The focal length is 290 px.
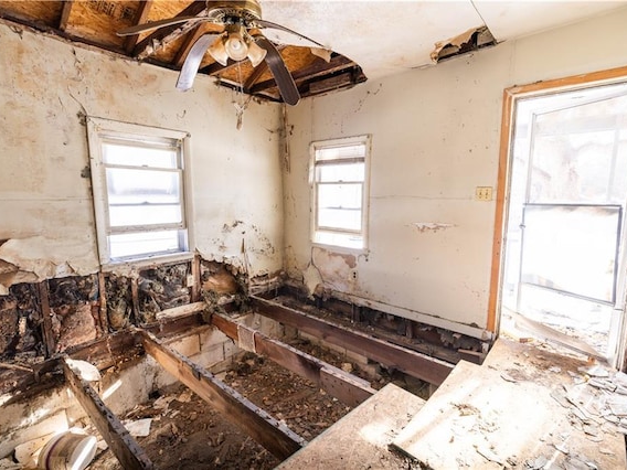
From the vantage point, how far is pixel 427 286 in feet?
9.30

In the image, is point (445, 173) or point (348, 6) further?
point (445, 173)

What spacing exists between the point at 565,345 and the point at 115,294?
4090 mm

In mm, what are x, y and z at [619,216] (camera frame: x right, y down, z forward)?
(2729, -162, 2521)

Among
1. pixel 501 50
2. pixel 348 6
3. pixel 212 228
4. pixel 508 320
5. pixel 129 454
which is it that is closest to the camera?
pixel 129 454

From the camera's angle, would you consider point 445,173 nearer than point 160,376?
Yes

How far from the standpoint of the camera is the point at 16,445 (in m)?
2.33

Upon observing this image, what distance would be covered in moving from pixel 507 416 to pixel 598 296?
1.86 m

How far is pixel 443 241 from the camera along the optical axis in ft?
8.84

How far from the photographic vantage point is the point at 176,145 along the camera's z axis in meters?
3.25

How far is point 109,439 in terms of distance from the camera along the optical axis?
171 centimetres

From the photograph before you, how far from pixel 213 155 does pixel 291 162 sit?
105cm

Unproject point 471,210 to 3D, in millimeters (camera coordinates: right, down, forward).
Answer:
(1372, -215, 2492)

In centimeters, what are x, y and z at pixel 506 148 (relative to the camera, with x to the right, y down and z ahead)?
(152, -68, 226)

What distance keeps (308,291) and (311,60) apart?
278 cm

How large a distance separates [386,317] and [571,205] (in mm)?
2138

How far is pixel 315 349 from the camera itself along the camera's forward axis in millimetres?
3720

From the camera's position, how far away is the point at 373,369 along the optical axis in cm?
309

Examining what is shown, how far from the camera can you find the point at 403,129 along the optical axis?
2.89 metres

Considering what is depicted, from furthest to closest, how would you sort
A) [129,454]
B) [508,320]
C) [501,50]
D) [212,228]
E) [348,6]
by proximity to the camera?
1. [212,228]
2. [508,320]
3. [501,50]
4. [348,6]
5. [129,454]

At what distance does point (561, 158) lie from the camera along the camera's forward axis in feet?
11.2

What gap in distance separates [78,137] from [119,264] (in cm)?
117
